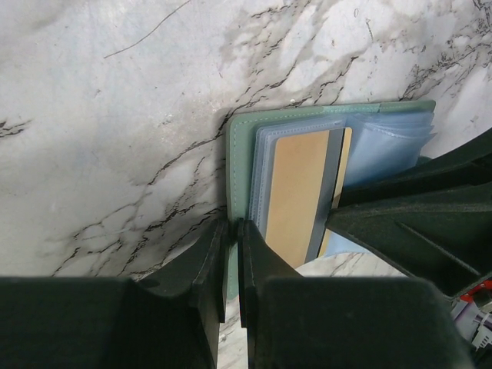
**Question:** Which direction in the image should the gold card at pixel (296, 192) move to be in line with the gripper? Say right or left.
**Answer:** left

**Question:** Would advancing the gripper 1.5 in along its pointing direction carry the fingertips beyond the point level with the gold card at pixel (296, 192)? Yes or no?
**Answer:** Yes.

**Question:** Would the card holder at pixel (238, 153) come within reach after the fingertips travel 2 in straight toward it? Yes or no?
**Answer:** Yes.

